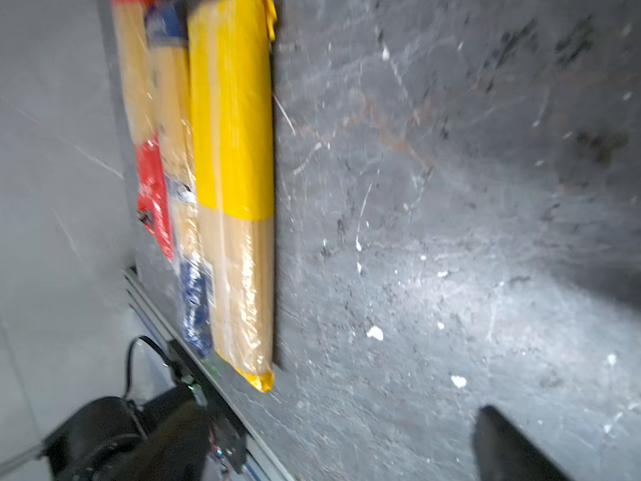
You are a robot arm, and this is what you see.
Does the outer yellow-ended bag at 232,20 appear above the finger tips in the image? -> Yes.
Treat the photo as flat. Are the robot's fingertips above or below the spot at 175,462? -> The robot's fingertips appear above the spot at 175,462 in the photo.
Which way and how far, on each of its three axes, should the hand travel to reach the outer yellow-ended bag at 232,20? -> Expressed in the hand's own frame, the displacement to the outer yellow-ended bag at 232,20 is 61 millimeters to the left, 108 millimeters up and 159 millimeters forward.
